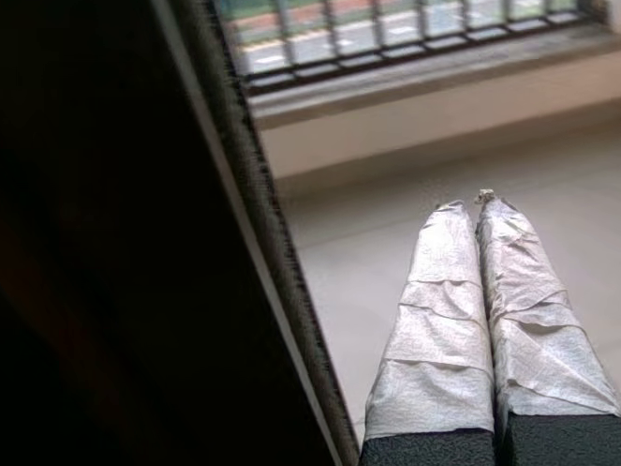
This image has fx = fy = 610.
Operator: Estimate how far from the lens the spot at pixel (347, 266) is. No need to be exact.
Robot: 1.6 metres
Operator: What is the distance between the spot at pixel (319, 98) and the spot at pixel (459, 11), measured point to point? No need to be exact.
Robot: 0.5 metres
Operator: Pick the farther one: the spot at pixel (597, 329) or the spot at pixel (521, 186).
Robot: the spot at pixel (521, 186)
